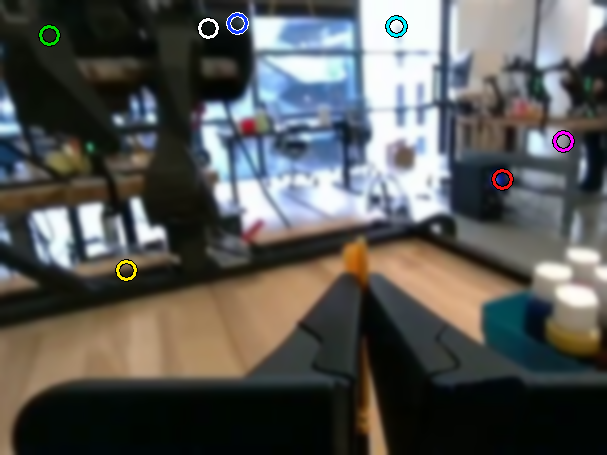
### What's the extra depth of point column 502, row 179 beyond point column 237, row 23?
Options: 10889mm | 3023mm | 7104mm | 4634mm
3023mm

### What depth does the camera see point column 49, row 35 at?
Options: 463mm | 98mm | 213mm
213mm

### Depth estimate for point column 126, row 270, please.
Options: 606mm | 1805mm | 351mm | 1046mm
606mm

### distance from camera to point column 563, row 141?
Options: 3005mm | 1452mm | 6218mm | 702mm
3005mm

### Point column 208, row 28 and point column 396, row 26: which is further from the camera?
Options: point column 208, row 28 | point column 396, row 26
point column 396, row 26

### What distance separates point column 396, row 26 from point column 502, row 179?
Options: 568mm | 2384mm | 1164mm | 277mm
2384mm

